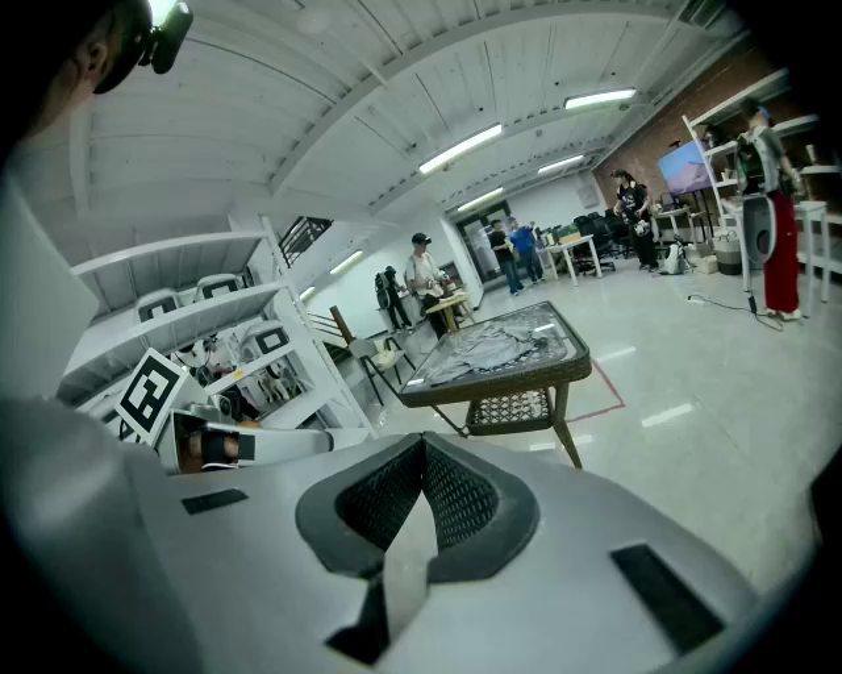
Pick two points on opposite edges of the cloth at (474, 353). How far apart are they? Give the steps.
Actual size ≈ 38.7 cm
Edges: (428, 375), (529, 328)
Apparent size = √((529 − 428)² + (375 − 328)²) = 111 px
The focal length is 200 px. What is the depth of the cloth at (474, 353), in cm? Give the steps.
Distance from the camera = focal length × actual size / apparent size = 200 × 38.7 / 111 = 69.7 cm
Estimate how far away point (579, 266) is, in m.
3.36
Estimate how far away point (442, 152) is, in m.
1.98
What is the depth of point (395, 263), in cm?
485.2
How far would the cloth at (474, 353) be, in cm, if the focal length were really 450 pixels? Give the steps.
Distance from the camera = focal length × actual size / apparent size = 450 × 38.7 / 111 = 156.9 cm
